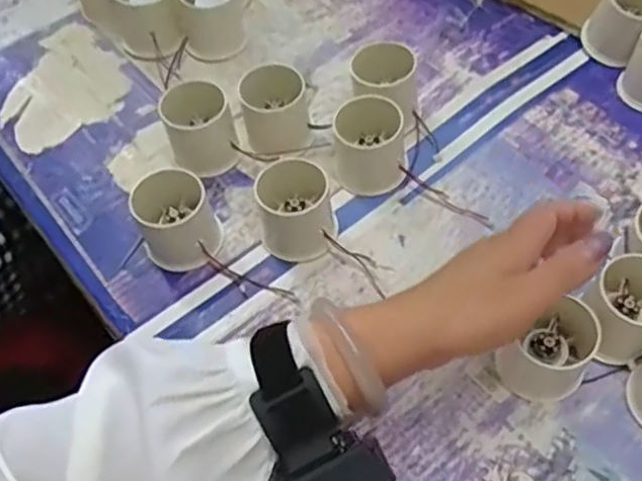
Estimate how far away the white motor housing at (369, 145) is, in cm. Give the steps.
Opposite edges: (368, 94), (368, 196)
True span ≈ 7.7 cm
Span in the image = 196 - 94 = 102 px
Focal length ≈ 630 px
Depth = focal length · true span / span in the image = 630 · 7.7 / 102 = 47.6 cm
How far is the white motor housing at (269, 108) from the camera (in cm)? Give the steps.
Opposite edges: (274, 63), (273, 154)
True span ≈ 7.1 cm
Span in the image = √((274 - 273)² + (154 - 63)²) = 91 px
Depth = focal length · true span / span in the image = 630 · 7.1 / 91 = 49.2 cm
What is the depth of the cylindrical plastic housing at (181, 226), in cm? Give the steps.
Opposite edges: (155, 172), (196, 269)
True span ≈ 7.5 cm
Span in the image = √((196 - 155)² + (269 - 172)²) = 105 px
Depth = focal length · true span / span in the image = 630 · 7.5 / 105 = 45.0 cm
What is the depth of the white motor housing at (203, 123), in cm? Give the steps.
Opposite edges: (183, 81), (218, 176)
True span ≈ 7.8 cm
Span in the image = √((218 - 183)² + (176 - 81)²) = 101 px
Depth = focal length · true span / span in the image = 630 · 7.8 / 101 = 48.7 cm
